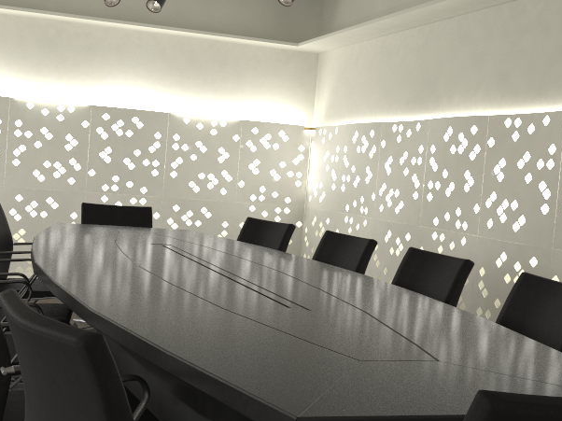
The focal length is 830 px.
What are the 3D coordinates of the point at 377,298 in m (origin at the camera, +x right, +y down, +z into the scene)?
(0.29, 0.27, 2.54)

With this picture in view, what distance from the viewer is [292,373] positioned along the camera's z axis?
4.86ft

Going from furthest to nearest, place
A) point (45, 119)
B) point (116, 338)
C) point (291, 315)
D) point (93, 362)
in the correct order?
1. point (45, 119)
2. point (291, 315)
3. point (116, 338)
4. point (93, 362)

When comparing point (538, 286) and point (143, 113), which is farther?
point (143, 113)

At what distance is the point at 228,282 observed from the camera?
261cm

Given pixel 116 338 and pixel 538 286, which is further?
pixel 538 286

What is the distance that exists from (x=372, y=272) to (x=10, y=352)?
344 cm

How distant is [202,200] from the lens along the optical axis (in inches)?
253

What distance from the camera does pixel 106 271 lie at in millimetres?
2606

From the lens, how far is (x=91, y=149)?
612 centimetres

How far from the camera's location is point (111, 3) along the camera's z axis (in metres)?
4.63

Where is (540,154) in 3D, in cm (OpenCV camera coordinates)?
(126, -27, 415)

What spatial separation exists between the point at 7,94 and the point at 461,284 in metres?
4.16

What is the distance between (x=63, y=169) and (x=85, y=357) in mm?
5213

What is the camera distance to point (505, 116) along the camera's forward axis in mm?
4428

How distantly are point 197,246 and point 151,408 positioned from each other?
1357mm

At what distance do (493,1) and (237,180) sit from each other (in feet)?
8.67

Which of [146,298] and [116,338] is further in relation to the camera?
[146,298]

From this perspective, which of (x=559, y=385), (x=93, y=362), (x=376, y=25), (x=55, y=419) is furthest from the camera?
(x=376, y=25)

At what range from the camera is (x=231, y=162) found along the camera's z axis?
653 cm

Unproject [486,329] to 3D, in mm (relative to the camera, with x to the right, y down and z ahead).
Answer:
(522, 302, 2159)

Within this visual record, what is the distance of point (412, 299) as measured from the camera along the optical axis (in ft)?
8.50

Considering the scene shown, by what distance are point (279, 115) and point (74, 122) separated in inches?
66.7
